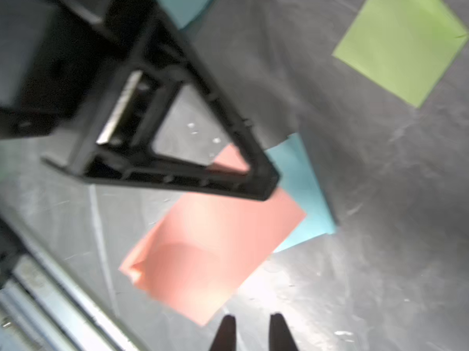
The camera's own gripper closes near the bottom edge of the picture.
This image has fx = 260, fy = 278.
gripper has to go right for the green square?

yep

Tell me how much farther the gripper must advance to line up with the pink page at pixel [215, 236]. No need to be exact.

4 cm

find the forward offset of the green square from the fingertips along the tool axis
No need to be exact.

16 cm

So is the pink page at pixel [215, 236] left of the fingers, or right of them?

left

